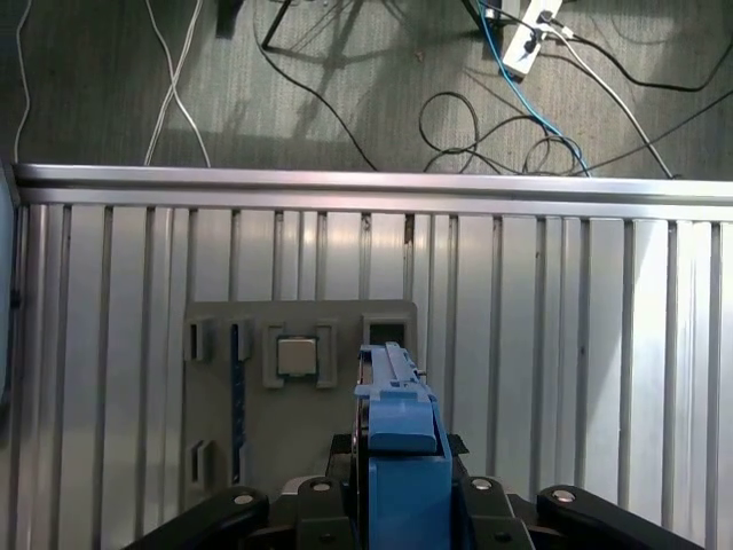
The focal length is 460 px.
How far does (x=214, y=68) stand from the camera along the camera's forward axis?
1.281 metres

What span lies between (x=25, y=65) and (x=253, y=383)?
56.85 inches

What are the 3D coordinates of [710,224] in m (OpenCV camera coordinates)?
(0.318, -0.052, 0.412)

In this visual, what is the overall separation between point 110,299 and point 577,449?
1.481 feet

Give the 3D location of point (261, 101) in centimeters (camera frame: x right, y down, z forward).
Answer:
(-28.8, -50.4, 127.6)

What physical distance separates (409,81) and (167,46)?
0.697m

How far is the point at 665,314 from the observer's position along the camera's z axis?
412 millimetres

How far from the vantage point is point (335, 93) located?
50.10 inches

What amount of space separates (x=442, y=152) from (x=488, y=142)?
0.132m

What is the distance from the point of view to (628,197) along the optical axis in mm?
412

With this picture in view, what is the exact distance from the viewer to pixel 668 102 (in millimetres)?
1270

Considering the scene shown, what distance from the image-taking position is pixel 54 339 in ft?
1.377

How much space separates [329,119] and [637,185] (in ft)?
3.271

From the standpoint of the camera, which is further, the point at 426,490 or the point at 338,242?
the point at 338,242

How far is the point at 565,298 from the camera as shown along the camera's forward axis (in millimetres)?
414

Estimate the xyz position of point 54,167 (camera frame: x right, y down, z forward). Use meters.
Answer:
(-0.291, -0.106, 0.423)

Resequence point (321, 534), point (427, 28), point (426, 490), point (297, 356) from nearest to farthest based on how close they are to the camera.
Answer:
point (321, 534) < point (426, 490) < point (297, 356) < point (427, 28)

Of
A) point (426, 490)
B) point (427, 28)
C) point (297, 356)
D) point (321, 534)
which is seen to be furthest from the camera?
point (427, 28)

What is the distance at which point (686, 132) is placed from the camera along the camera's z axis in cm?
126.8

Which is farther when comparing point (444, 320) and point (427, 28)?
point (427, 28)

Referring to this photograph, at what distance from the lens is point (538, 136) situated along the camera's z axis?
127.0 centimetres

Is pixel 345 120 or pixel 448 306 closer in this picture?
pixel 448 306

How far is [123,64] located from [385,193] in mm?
1247
